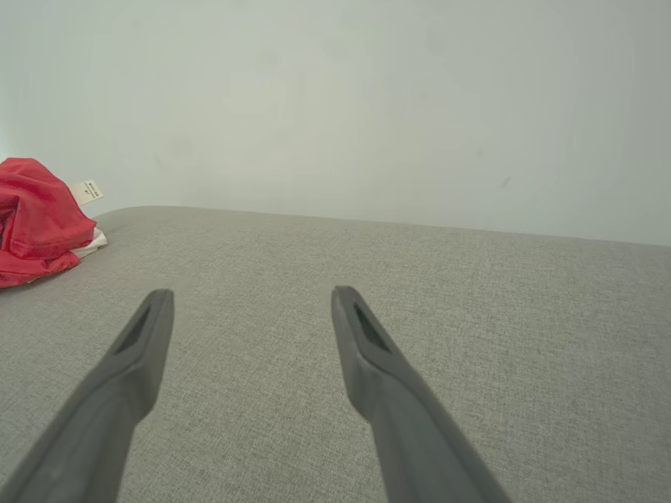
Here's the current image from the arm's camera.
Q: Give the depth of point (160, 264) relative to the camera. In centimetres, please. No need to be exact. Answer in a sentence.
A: The camera sees point (160, 264) at a depth of 37cm.
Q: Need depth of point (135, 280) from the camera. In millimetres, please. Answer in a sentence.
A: Seen from the camera, point (135, 280) lies at a depth of 340mm.
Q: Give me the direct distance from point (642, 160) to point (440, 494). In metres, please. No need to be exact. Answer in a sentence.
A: Measured in 3D, the distance from point (642, 160) to point (440, 494) is 0.52m.
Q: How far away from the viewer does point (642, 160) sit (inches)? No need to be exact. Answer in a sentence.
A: The camera is separated from point (642, 160) by 18in.
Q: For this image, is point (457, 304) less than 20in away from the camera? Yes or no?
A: Yes
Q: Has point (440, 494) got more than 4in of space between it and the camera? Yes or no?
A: No
